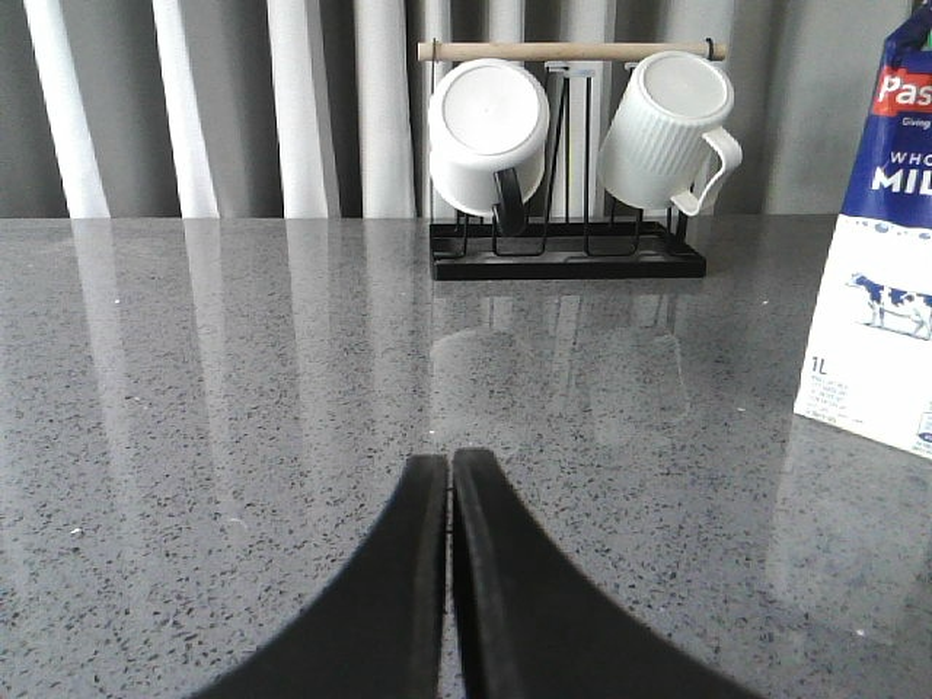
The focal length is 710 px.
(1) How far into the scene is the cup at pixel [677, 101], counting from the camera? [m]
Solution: 0.517 m
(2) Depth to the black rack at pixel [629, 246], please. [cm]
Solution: 64.7 cm
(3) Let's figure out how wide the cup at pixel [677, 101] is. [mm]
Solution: 100 mm
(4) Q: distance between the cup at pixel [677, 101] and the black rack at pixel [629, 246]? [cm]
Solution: 15.9 cm
